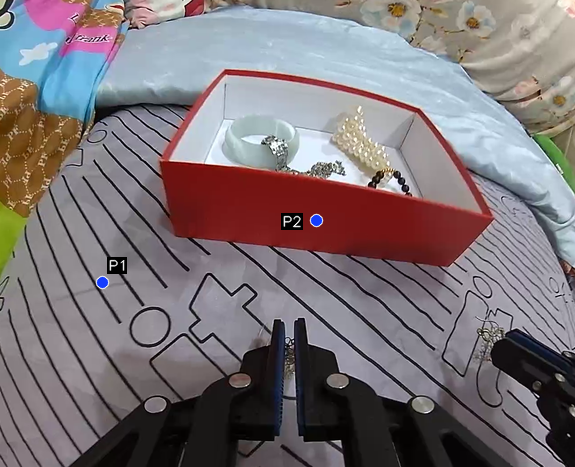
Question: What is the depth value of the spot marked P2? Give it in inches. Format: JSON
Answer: {"estimate_in": 6.7}

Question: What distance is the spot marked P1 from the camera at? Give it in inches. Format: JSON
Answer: {"estimate_in": 5.8}

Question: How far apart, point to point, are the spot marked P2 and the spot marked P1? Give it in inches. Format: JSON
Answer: {"estimate_in": 5.7}

